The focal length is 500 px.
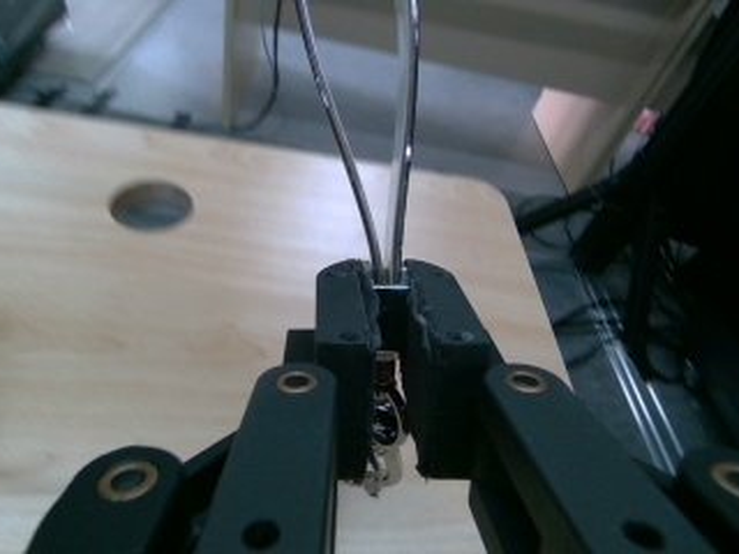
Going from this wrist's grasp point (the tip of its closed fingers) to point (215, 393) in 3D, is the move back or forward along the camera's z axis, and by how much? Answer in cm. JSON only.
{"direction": "forward", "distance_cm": 11.7}

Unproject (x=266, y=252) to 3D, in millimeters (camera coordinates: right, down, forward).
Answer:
(-62, -15, 299)

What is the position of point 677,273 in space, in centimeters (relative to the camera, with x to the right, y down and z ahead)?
(78.2, -0.9, 131.9)

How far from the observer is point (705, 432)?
115.6 cm

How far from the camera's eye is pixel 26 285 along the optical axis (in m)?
0.245

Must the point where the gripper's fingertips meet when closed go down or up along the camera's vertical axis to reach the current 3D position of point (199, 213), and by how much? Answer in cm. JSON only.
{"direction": "up", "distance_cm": 4.6}

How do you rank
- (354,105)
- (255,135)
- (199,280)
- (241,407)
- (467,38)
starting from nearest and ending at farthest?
(241,407)
(199,280)
(467,38)
(255,135)
(354,105)

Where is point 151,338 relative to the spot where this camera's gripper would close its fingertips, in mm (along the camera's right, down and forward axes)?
(-110, 24, 128)

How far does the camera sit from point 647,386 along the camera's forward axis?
1.202 meters

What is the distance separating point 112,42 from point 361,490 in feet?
6.702

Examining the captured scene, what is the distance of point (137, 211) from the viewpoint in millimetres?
300

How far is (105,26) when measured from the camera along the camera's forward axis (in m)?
1.831

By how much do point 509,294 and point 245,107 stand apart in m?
1.523

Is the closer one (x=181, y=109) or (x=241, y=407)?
(x=241, y=407)

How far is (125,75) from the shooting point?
64.45 inches

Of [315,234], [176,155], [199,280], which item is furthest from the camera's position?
[176,155]

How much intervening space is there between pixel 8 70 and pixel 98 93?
0.250 metres

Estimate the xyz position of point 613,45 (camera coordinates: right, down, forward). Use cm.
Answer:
(64.5, -61.8, 136.4)

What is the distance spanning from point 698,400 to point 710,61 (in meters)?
0.749

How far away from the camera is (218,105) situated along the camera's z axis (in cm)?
162.2

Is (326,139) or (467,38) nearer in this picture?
(467,38)

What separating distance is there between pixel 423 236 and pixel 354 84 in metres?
1.756

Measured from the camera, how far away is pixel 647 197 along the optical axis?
1253mm

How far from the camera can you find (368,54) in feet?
7.095

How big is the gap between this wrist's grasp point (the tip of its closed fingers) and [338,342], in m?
0.035

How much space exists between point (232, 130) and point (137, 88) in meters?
0.369

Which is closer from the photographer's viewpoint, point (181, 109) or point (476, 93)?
point (181, 109)
